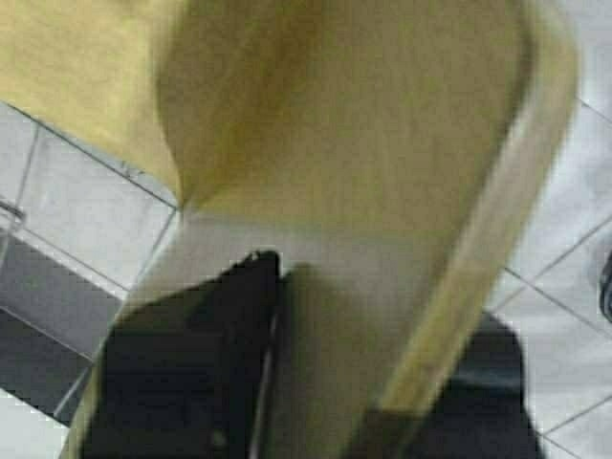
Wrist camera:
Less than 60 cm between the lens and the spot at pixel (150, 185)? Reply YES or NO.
NO
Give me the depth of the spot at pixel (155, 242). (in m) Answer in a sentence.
The depth of the spot at pixel (155, 242) is 1.117 m.
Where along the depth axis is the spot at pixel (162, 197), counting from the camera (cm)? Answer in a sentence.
Measured from the camera, the spot at pixel (162, 197) is 105.7 cm away.
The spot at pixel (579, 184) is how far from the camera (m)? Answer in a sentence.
Relative to the camera, the spot at pixel (579, 184) sits at a depth of 0.888 m.
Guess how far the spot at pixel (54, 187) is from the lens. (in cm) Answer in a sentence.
Measured from the camera, the spot at pixel (54, 187) is 106.5 cm away.
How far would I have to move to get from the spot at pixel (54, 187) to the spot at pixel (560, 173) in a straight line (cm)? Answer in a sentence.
From the spot at pixel (54, 187) to the spot at pixel (560, 173) it is 82.5 cm.
